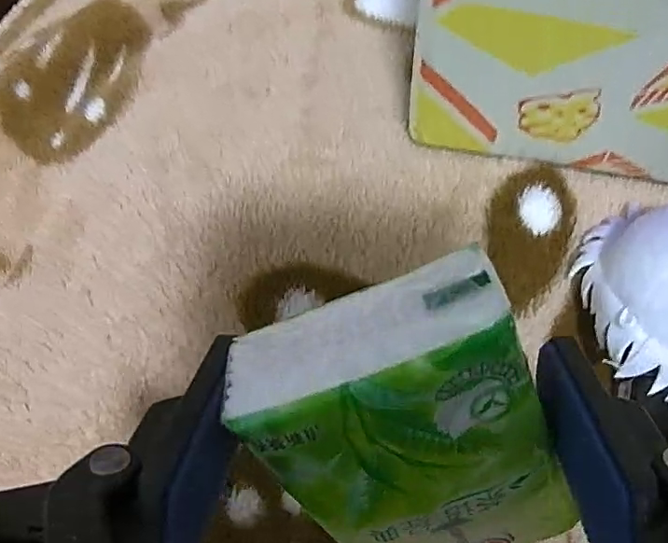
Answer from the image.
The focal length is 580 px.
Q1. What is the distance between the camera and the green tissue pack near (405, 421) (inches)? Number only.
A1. 3.8

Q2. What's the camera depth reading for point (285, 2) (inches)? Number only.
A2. 9.8

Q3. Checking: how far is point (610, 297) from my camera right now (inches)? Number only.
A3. 6.4

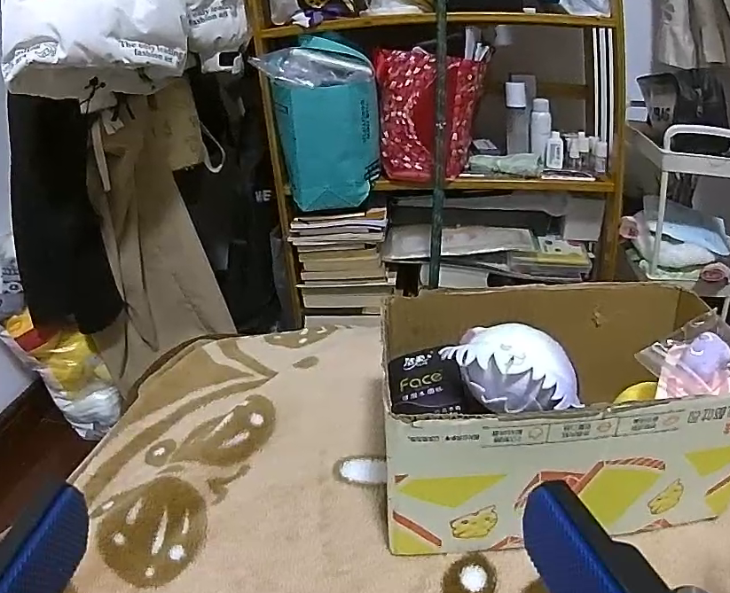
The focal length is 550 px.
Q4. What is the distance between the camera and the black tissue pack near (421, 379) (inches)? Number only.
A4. 12.8

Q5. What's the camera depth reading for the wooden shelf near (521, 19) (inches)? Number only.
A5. 35.0

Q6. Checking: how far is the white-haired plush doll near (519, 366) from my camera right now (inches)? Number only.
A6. 10.3

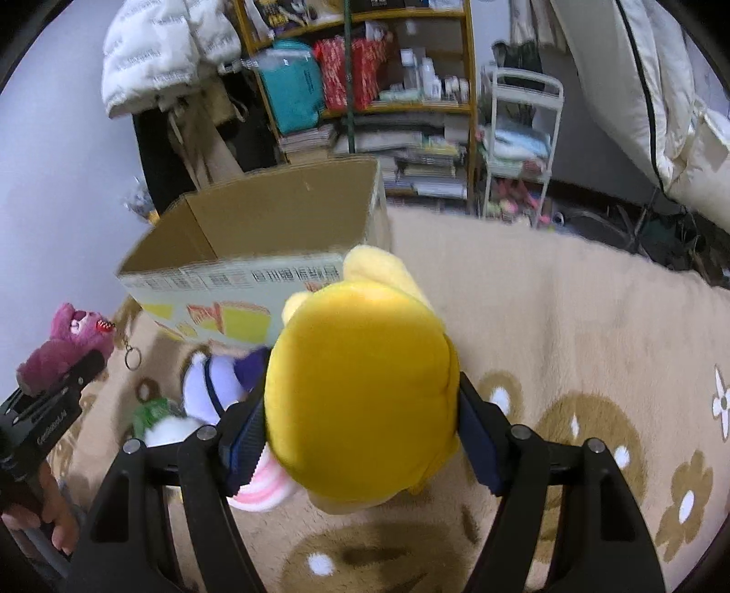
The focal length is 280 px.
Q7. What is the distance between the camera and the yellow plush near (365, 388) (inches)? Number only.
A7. 3.6

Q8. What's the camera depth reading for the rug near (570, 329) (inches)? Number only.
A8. 8.8

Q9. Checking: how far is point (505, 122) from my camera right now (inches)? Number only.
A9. 26.1

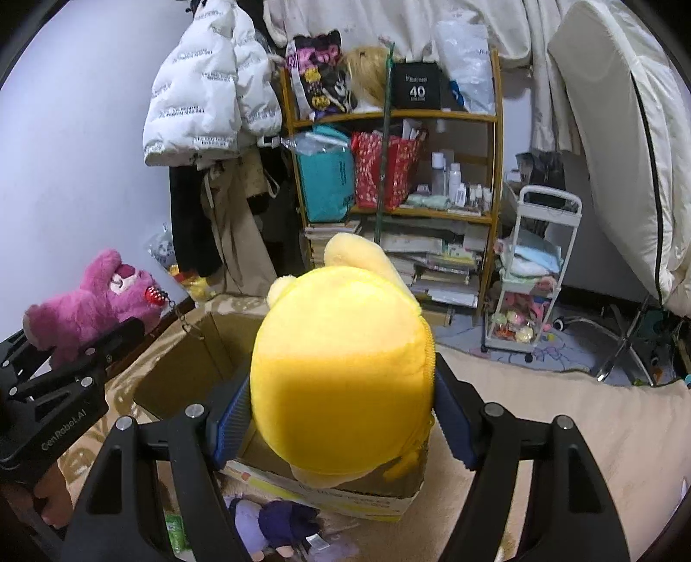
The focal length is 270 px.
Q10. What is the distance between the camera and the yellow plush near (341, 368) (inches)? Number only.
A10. 3.5

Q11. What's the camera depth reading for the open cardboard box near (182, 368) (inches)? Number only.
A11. 9.2

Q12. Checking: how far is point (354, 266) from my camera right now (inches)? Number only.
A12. 4.5

